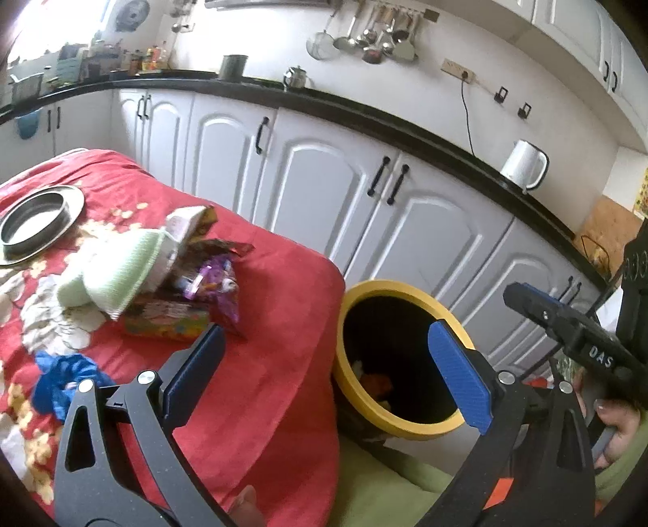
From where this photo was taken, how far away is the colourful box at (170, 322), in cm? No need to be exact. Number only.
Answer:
16
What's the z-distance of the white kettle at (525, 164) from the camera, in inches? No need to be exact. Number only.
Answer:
29
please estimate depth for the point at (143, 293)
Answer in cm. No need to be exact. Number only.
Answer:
18
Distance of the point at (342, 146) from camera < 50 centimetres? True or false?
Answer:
false
